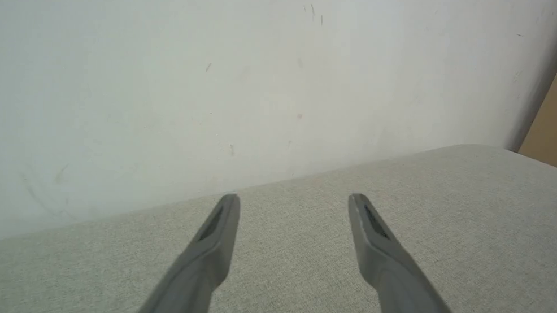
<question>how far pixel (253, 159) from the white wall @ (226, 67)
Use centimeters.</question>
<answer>~16 centimeters</answer>
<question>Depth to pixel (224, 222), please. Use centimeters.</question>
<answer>~9 centimeters</answer>
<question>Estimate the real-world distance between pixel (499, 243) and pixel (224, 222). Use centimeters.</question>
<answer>~27 centimeters</answer>
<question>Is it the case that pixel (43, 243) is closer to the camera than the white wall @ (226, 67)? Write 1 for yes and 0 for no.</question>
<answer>1</answer>
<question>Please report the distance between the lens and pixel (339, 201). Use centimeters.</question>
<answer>~30 centimeters</answer>
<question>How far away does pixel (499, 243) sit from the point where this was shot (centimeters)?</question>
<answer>~23 centimeters</answer>
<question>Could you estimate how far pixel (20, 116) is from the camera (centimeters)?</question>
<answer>~33 centimeters</answer>
